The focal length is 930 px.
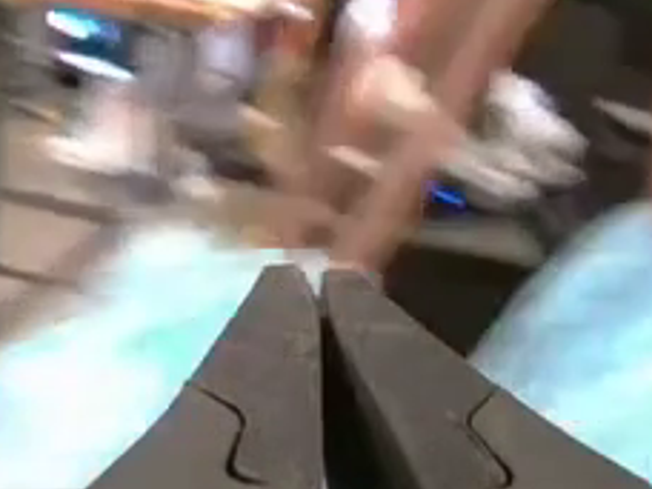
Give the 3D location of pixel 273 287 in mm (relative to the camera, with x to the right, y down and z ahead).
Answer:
(-6, 4, 99)

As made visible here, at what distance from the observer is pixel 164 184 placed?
9.156 feet

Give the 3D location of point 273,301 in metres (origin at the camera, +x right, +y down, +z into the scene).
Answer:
(-0.006, 0.006, 0.095)

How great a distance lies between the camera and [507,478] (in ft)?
0.207

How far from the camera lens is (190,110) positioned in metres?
2.715

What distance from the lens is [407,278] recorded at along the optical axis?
3.358 feet

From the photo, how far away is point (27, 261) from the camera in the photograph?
3073 mm

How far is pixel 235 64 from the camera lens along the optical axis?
9.211ft

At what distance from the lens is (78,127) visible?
289.7 cm

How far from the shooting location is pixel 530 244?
3.412 feet

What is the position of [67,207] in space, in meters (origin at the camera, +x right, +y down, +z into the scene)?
(-0.770, -0.112, 2.690)

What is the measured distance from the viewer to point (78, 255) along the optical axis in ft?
10.367
